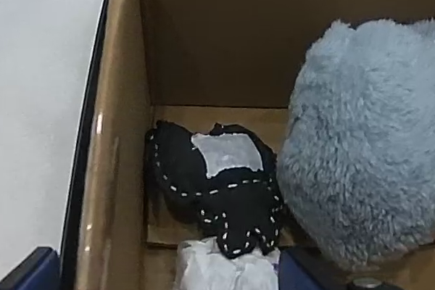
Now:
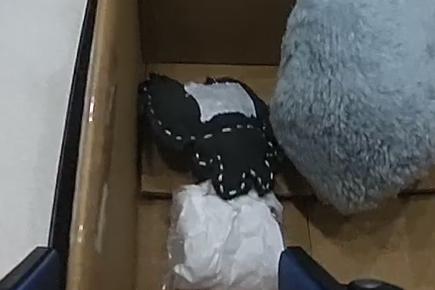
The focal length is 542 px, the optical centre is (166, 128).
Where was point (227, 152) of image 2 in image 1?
[232, 208]
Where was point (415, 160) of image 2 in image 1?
[419, 229]
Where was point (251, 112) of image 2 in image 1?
[258, 165]
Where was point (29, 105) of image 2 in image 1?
[36, 145]
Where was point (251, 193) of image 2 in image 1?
[255, 252]
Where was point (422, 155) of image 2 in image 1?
[426, 224]
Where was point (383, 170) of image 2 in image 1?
[386, 237]
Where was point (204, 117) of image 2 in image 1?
[210, 173]
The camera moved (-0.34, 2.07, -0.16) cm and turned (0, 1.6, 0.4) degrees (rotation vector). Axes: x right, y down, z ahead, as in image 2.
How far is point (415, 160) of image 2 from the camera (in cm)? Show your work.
Same point in image 1: (419, 229)
Lens distortion: too large to triangulate
Depth ~ 15.8 cm
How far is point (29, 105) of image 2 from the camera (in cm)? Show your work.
Same point in image 1: (36, 145)
Lens distortion: small
Without the rotation = (36, 145) rotated by (0, -1.6, -0.4) degrees = (20, 146)
Shift in y = 146 - 105 = 41 px
Pixels from centre = 146 - 128 = 18 px
Depth = (focal length * move down - pixels from centre * move ahead) / shift = (542 * 2.07 - 18 * (-0.16)) / 41 = (1121.94 - (-2.88)) / 41 = 1124.82 / 41 = 27.4 cm
